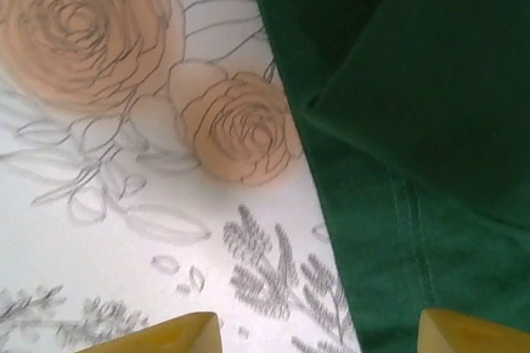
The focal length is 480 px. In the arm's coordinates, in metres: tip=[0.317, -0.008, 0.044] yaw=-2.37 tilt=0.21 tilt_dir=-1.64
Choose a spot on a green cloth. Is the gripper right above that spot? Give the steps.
Green cloth: pixel (481, 28)
Spot straight below the gripper: (300, 253)
Error right in the image: about 0.030 m
Error up in the image: about 0.057 m
Image right, in the arm's axes = (cos(yaw), sin(yaw)) = (cos(-2.37), sin(-2.37)) = (-0.717, -0.697)
Image up, in the arm's axes = (-sin(yaw), cos(yaw)) = (0.697, -0.717)
Move = error right * image right + error up * image up = 0.030 * (-0.717, -0.697) + 0.057 * (0.697, -0.717) = (0.018, -0.062) m
Goal = tip + move = (0.317, -0.008) + (0.018, -0.062) = (0.335, -0.070) m
Length of the move = sqrt(0.018^2 + (-0.062)^2) = 0.065 m
Lined up (within 0.02 m)? 0.065 >= 0.02, so no
